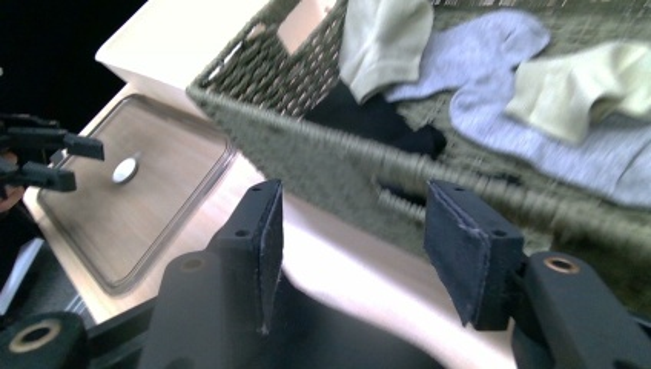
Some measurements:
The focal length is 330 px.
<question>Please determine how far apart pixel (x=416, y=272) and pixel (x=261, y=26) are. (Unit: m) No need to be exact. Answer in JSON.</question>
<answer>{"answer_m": 0.21}</answer>
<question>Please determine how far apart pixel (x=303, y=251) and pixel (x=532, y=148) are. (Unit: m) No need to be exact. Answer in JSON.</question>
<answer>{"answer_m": 0.18}</answer>
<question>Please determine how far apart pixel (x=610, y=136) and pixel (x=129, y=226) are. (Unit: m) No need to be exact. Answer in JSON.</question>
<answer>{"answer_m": 0.43}</answer>
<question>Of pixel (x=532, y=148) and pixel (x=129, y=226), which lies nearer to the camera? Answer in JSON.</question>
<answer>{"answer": "pixel (x=532, y=148)"}</answer>
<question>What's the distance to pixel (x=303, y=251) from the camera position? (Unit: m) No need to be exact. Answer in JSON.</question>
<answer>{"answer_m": 0.27}</answer>
